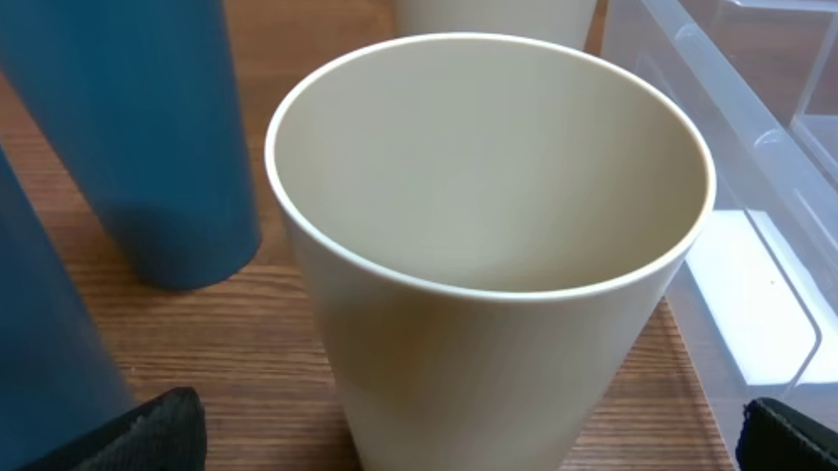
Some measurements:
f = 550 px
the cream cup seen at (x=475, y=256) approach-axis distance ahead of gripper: 8.9cm.
